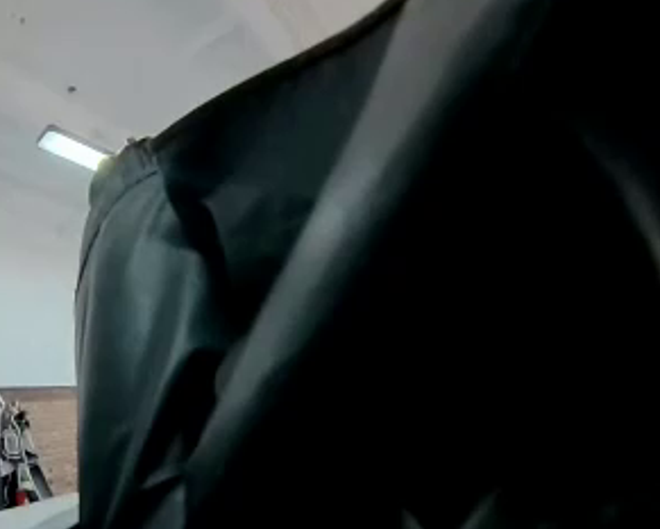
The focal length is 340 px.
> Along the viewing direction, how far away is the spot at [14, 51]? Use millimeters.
1337 millimeters.
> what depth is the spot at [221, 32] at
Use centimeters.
193.2 centimeters.
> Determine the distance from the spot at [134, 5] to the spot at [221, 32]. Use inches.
21.8 inches.
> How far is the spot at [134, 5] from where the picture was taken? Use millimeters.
1548 millimeters.
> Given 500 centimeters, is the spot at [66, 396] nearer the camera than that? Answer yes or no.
Yes.
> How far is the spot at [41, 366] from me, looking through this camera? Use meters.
2.177 meters.
